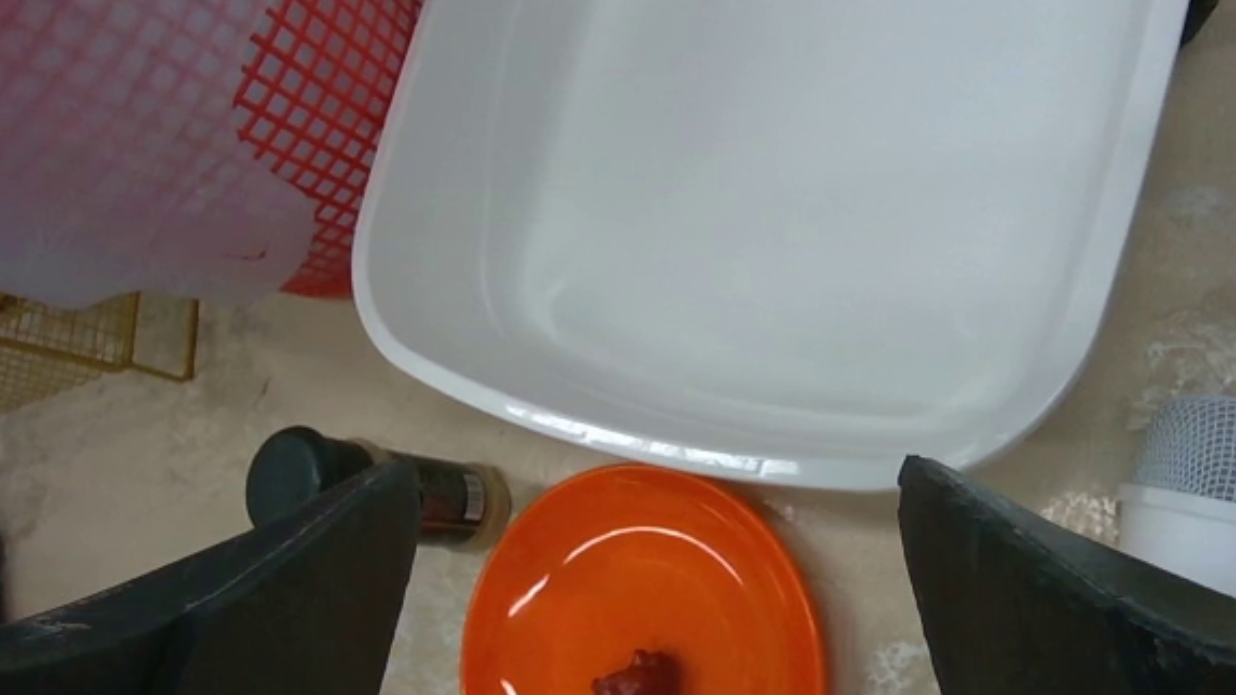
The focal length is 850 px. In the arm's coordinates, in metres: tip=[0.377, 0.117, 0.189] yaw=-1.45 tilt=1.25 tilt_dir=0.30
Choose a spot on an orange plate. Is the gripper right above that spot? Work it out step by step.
Orange plate: at (633, 557)
Where the gripper would land: (892, 571)
Offset right in the picture ≈ -0.098 m
Offset up in the picture ≈ 0.009 m
Picture right, in the arm's axes = (cos(yaw), sin(yaw)) = (cos(-1.45), sin(-1.45)) = (0.121, -0.993)
Picture up, in the arm's axes = (-sin(yaw), cos(yaw)) = (0.993, 0.121)
Move = offset right × picture right + offset up × picture up = -0.098 × (0.121, -0.993) + 0.009 × (0.993, 0.121) = (-0.003, 0.098) m
Goal = tip + move = (0.377, 0.117) + (-0.003, 0.098) = (0.374, 0.215) m
Distance to move = √((-0.003)² + 0.098²) = 0.098 m
Lined up (within 0.02 m)? 0.098 ≥ 0.02, so no
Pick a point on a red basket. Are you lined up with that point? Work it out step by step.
Red basket: at (326, 55)
Where the gripper would land: (892, 571)
Offset right in the picture ≈ -0.166 m
Offset up in the picture ≈ 0.186 m
Picture right, in the arm's axes = (cos(yaw), sin(yaw)) = (cos(-1.45), sin(-1.45)) = (0.121, -0.993)
Picture up, in the arm's axes = (-sin(yaw), cos(yaw)) = (0.993, 0.121)
Move = offset right × picture right + offset up × picture up = -0.166 × (0.121, -0.993) + 0.186 × (0.993, 0.121) = (0.165, 0.187) m
Goal = tip + move = (0.377, 0.117) + (0.165, 0.187) = (0.542, 0.304) m
Distance to move = √(0.165² + 0.187²) = 0.249 m
Lined up (within 0.02 m)? 0.249 ≥ 0.02, so no
